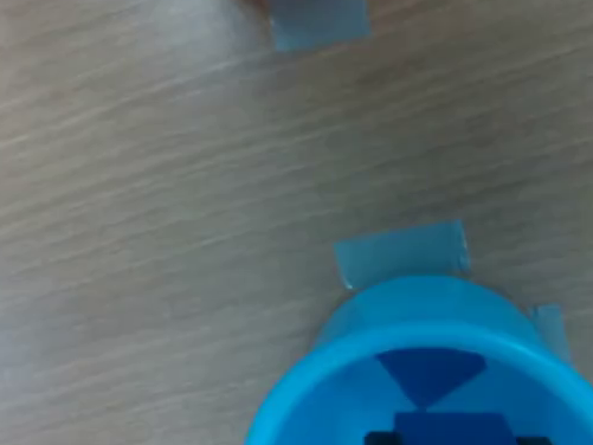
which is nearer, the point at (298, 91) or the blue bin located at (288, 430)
the blue bin located at (288, 430)
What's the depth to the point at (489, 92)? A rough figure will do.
23 cm
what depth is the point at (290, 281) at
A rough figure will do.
25 cm
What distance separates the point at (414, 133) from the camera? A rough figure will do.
24 cm
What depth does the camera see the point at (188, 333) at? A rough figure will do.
26 cm
